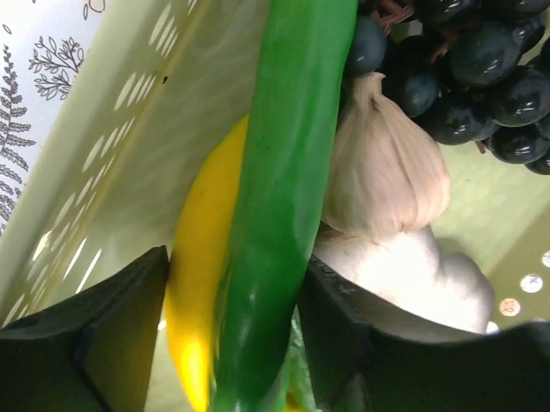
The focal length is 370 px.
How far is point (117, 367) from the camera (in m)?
0.09
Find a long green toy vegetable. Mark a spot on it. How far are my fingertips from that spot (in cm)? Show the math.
Where the fingertips would meet: pixel (229, 256), depth ~ 14.9 cm
Long green toy vegetable: pixel (309, 27), depth ~ 9.4 cm
Ahead = object depth - fingertip depth = 9.4 - 14.9 = -5.5 cm
Right of the fingertips ~ 2.1 cm
Down from the fingertips ~ -6.6 cm
Straight-line distance = sqrt(ahead**2 + right**2 + down**2) = sqrt((-5.5)**2 + 2.1**2 + (-6.6)**2) = 8.8 cm
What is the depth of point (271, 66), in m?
0.10
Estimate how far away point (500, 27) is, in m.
0.12
